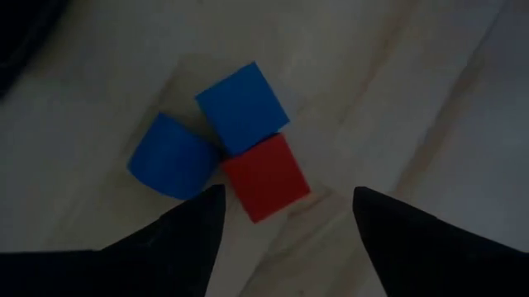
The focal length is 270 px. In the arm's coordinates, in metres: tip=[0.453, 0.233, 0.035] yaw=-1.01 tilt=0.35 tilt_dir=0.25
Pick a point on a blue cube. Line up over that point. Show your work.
Blue cube: at (242, 107)
Where the gripper would land: (287, 190)
Offset right in the picture ≈ -0.021 m
Offset up in the picture ≈ 0.038 m
Picture right, in the arm's axes = (cos(yaw), sin(yaw)) = (cos(-1.01), sin(-1.01)) = (0.532, -0.847)
Picture up, in the arm's axes = (-sin(yaw), cos(yaw)) = (0.847, 0.532)
Move = offset right · picture right + offset up · picture up = -0.021 · (0.532, -0.847) + 0.038 · (0.847, 0.532) = (0.021, 0.038) m
New position = tip + move = (0.453, 0.233) + (0.021, 0.038) = (0.474, 0.271) m
Distance to move = √(0.021² + 0.038²) = 0.043 m
Lined up before moving (within 0.02 m)? 0.043 ≥ 0.02, so no
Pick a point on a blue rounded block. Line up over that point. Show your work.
Blue rounded block: at (172, 157)
Where the gripper would land: (287, 190)
Offset right in the picture ≈ -0.053 m
Offset up in the picture ≈ 0.015 m
Picture right, in the arm's axes = (cos(yaw), sin(yaw)) = (cos(-1.01), sin(-1.01)) = (0.532, -0.847)
Picture up, in the arm's axes = (-sin(yaw), cos(yaw)) = (0.847, 0.532)
Move = offset right · picture right + offset up · picture up = -0.053 · (0.532, -0.847) + 0.015 · (0.847, 0.532) = (-0.015, 0.053) m
New position = tip + move = (0.453, 0.233) + (-0.015, 0.053) = (0.438, 0.286) m
Distance to move = √((-0.015)² + 0.053²) = 0.055 m
Lined up before moving (within 0.02 m)? 0.055 ≥ 0.02, so no
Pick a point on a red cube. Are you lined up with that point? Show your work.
Red cube: at (266, 175)
Where the gripper would land: (287, 190)
Offset right in the picture ≈ -0.010 m
Offset up in the picture ≈ 0.007 m
Picture right, in the arm's axes = (cos(yaw), sin(yaw)) = (cos(-1.01), sin(-1.01)) = (0.532, -0.847)
Picture up, in the arm's axes = (-sin(yaw), cos(yaw)) = (0.847, 0.532)
Move = offset right · picture right + offset up · picture up = -0.010 · (0.532, -0.847) + 0.007 · (0.847, 0.532) = (0.001, 0.012) m
New position = tip + move = (0.453, 0.233) + (0.001, 0.012) = (0.454, 0.245) m
Distance to move = √(0.001² + 0.012²) = 0.012 m
Lined up (within 0.02 m)? 0.012 < 0.02, so yes
